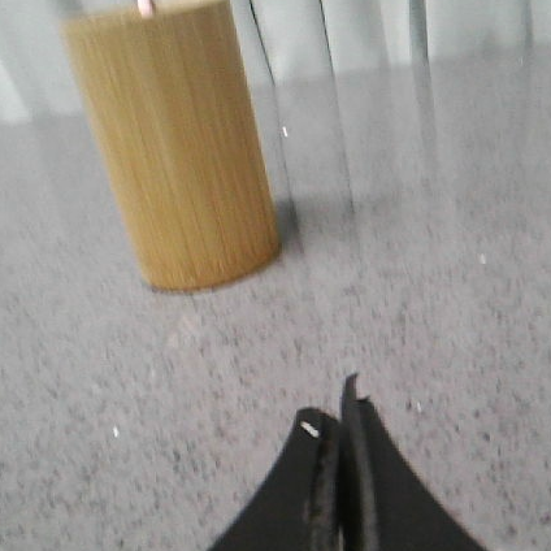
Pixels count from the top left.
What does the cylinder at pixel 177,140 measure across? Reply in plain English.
In reality, the cylinder at pixel 177,140 is 7.5 cm wide.

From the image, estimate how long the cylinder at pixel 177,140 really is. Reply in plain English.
The maximum extent of the cylinder at pixel 177,140 is roughly 12.9 cm.

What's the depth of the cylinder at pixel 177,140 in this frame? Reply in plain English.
Looking through the camera, the cylinder at pixel 177,140 is about 29.6 cm away.

